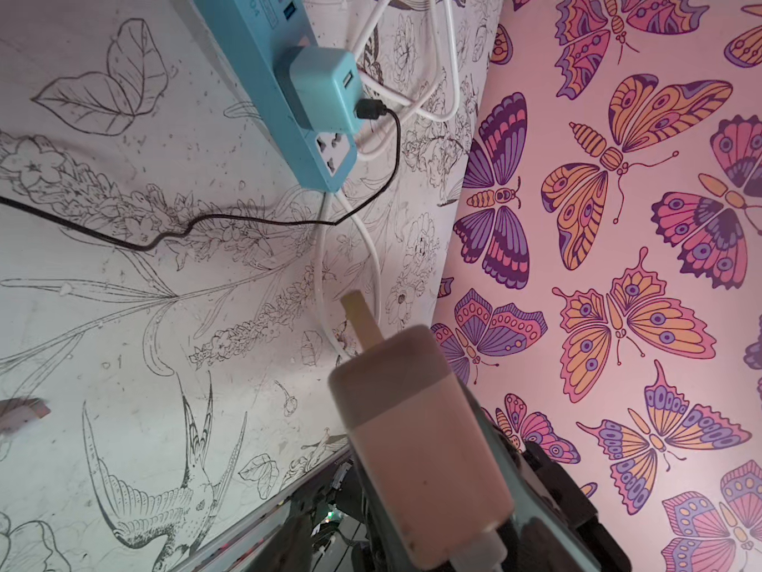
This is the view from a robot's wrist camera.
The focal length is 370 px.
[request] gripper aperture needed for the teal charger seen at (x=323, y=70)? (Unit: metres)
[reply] Looks like 0.050 metres.
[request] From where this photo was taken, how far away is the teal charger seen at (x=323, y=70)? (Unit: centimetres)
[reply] Around 21.7 centimetres.
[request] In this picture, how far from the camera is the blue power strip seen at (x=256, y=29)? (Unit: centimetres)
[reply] The depth is 21.2 centimetres.
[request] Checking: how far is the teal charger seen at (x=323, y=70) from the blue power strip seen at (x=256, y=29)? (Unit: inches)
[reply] Looks like 1.6 inches.
